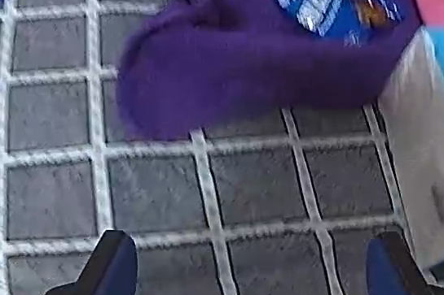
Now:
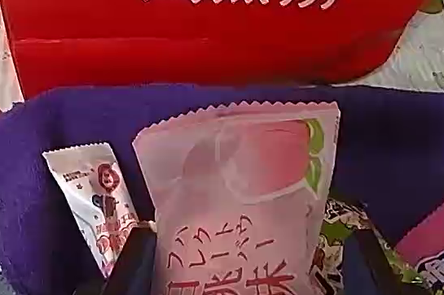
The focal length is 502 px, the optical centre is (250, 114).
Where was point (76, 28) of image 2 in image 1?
out of view
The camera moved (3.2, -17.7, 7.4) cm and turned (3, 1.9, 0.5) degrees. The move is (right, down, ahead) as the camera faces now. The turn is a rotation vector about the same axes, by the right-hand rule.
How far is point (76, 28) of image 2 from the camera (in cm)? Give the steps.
In image 1: out of view, so can't triangulate
Depth by eye ≈ 23.0 cm
